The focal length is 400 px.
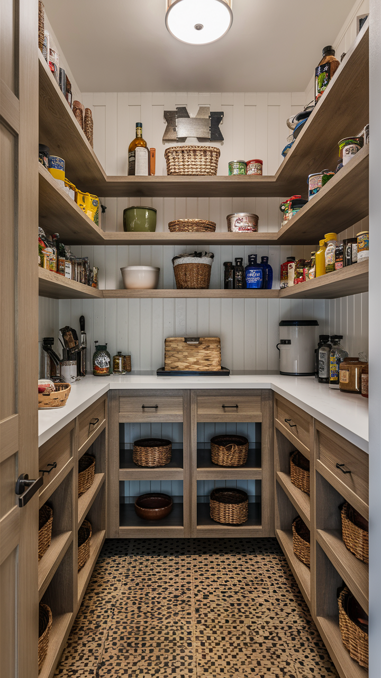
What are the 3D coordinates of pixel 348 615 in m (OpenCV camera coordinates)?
(0.51, 0.90, 1.31)

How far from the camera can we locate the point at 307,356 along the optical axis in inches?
101

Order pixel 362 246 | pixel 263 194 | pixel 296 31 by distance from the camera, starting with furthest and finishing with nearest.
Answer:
1. pixel 263 194
2. pixel 296 31
3. pixel 362 246

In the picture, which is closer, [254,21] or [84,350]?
[254,21]

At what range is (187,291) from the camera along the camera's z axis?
258 centimetres

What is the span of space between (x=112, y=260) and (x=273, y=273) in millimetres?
1154

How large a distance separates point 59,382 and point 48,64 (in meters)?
1.40

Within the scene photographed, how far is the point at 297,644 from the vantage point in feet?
5.06

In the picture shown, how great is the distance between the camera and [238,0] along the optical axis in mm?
2014

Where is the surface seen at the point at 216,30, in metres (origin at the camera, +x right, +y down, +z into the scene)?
(0.12, -1.45, 1.90)

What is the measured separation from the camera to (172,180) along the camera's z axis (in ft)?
8.35

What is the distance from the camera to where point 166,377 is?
252cm

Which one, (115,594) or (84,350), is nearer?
(115,594)

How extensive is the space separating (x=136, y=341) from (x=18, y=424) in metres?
1.99

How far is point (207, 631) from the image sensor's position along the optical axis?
1.62 meters

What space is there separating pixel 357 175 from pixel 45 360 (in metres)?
1.77

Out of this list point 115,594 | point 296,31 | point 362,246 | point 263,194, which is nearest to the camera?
point 362,246

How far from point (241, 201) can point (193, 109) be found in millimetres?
724

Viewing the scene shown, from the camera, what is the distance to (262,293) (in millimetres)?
2629

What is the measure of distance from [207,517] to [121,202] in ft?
7.17

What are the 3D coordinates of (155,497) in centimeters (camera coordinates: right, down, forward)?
(-22, 101, 258)

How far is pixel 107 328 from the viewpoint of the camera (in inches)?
112

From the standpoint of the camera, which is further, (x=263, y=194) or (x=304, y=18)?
(x=263, y=194)
